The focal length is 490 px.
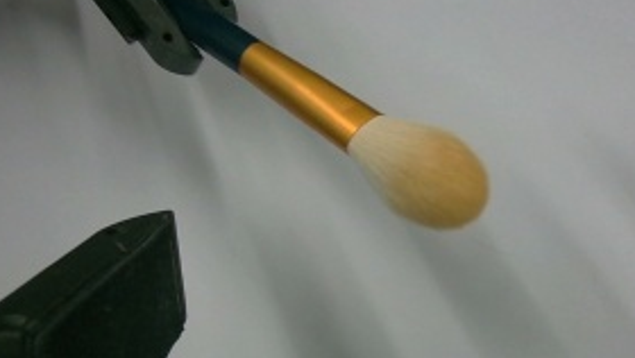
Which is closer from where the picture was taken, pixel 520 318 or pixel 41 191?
pixel 520 318

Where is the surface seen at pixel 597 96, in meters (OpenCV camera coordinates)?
(0.132, -0.039, 0.219)

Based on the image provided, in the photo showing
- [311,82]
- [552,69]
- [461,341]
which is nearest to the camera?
[311,82]

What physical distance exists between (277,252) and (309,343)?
0.120 feet

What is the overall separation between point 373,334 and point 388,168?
73mm

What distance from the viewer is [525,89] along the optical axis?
22.4 cm

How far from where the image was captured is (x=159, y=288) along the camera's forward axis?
0.265 ft

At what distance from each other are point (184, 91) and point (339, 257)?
4.32 inches

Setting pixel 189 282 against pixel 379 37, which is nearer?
pixel 189 282

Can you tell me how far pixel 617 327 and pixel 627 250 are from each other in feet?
0.11

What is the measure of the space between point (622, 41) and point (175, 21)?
21.5 centimetres

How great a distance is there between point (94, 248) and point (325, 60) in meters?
0.18

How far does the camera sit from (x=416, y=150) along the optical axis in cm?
11.7

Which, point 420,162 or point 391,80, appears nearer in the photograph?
point 420,162

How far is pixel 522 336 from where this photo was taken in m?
0.16

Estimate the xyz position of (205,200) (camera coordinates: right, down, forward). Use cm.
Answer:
(-4.3, 0.9, 20.1)

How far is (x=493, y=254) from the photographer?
17.9 centimetres

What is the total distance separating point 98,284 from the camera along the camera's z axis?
0.07m

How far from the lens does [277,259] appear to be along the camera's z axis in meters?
0.18

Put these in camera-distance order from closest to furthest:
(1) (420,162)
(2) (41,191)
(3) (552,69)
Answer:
(1) (420,162) < (2) (41,191) < (3) (552,69)

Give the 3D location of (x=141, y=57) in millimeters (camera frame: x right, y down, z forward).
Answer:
(-83, -58, 249)

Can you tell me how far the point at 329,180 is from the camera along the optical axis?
0.665 ft

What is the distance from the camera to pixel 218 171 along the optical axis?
0.21 metres
